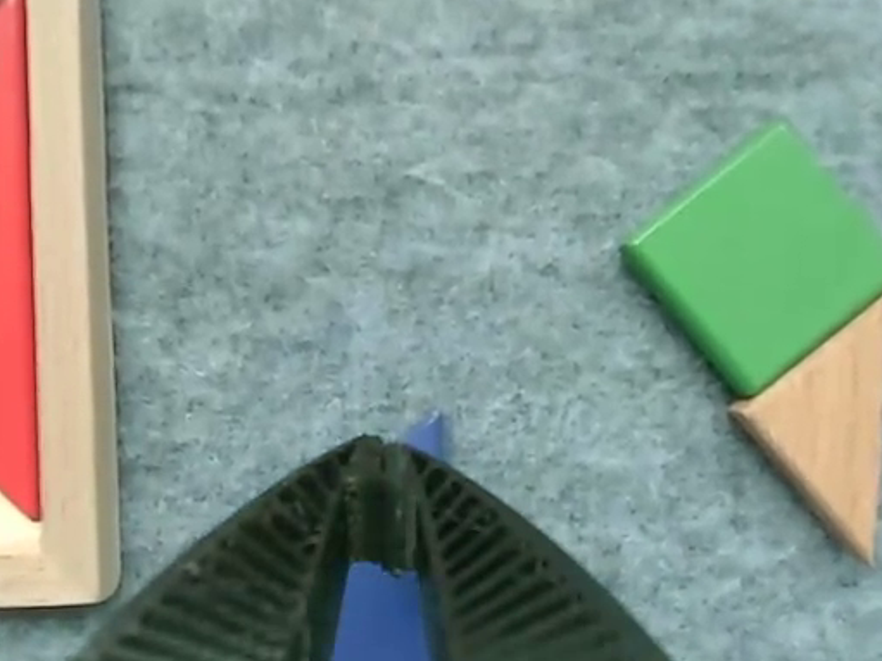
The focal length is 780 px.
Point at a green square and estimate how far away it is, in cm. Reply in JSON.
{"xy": [765, 259], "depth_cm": 13.5}
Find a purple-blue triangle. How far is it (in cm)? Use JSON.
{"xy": [380, 649], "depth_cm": 13.3}
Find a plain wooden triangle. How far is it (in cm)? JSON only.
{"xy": [819, 420], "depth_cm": 13.4}
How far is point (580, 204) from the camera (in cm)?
14.4
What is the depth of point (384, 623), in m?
0.133
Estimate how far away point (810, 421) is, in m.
0.134
